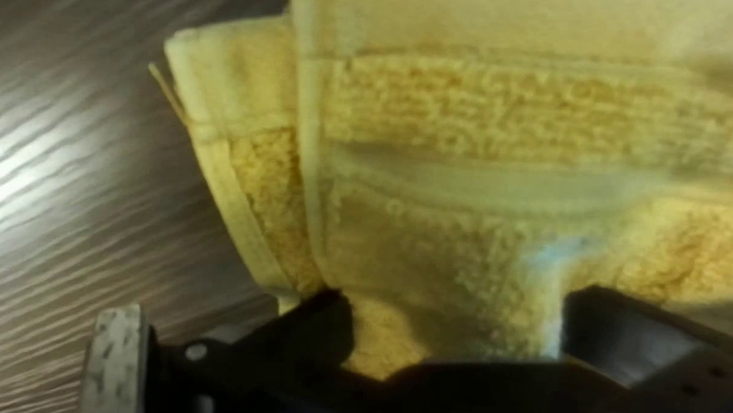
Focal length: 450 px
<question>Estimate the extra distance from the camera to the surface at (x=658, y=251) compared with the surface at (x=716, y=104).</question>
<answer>2.1 centimeters</answer>
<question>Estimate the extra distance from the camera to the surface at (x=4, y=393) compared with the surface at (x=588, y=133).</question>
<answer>6.9 centimeters</answer>
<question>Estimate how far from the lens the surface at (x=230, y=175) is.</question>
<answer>11.9 centimeters</answer>
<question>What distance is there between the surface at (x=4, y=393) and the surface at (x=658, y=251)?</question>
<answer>24.5 centimeters</answer>
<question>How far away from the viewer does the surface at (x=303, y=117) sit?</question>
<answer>11.2 centimeters</answer>
